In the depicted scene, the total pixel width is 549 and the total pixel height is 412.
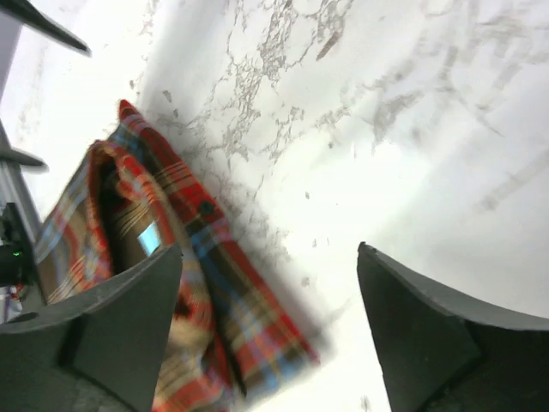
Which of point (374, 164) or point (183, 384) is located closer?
point (374, 164)

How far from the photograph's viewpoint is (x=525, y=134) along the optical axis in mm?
161

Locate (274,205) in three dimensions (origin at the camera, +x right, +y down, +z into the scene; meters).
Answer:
(0.001, -0.001, 0.246)

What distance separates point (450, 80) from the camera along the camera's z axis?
0.178 m

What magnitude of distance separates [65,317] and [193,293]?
14.5 cm

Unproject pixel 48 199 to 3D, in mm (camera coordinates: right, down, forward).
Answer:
(-316, -10, 468)

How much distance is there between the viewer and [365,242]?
20.8 cm

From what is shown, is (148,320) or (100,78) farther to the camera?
(100,78)

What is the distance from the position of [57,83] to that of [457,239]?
498mm

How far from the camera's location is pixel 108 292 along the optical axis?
0.093 m

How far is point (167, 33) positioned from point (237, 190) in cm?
16.9

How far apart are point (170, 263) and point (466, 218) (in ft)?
0.495

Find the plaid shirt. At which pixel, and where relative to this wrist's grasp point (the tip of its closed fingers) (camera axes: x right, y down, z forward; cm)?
(197, 232), offset (-5.2, -0.3, 9.1)

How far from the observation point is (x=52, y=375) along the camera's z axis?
0.063 metres

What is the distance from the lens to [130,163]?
24.4cm

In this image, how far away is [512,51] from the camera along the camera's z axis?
0.534 feet

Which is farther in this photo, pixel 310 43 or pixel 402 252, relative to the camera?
pixel 310 43

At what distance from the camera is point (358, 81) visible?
0.208 m
